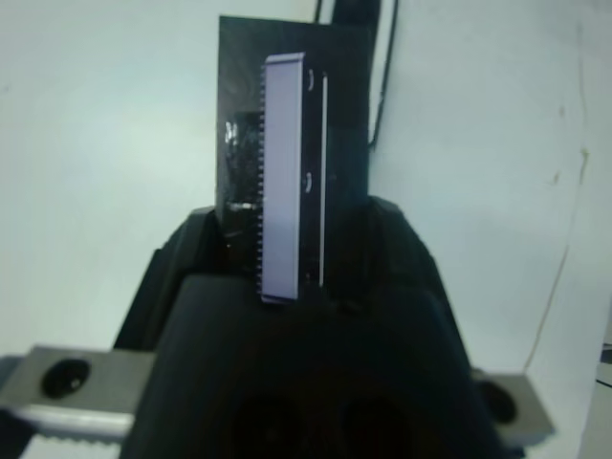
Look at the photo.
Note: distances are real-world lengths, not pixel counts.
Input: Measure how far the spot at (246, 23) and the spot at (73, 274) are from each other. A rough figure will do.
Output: ~7 in
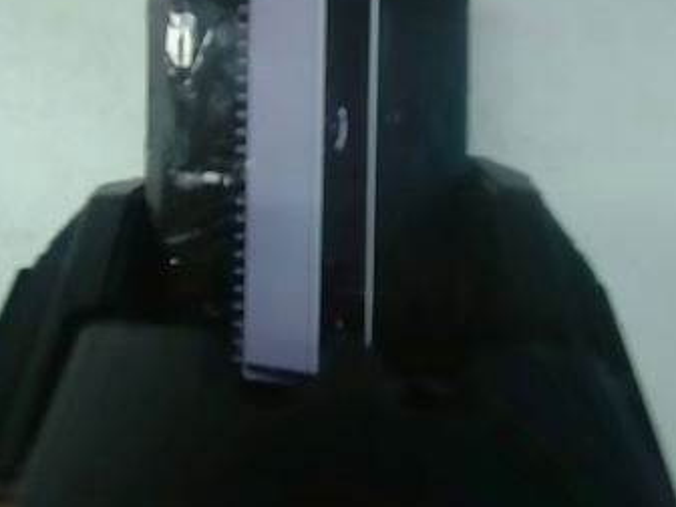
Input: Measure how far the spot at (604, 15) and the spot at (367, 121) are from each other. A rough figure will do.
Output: ~4 in
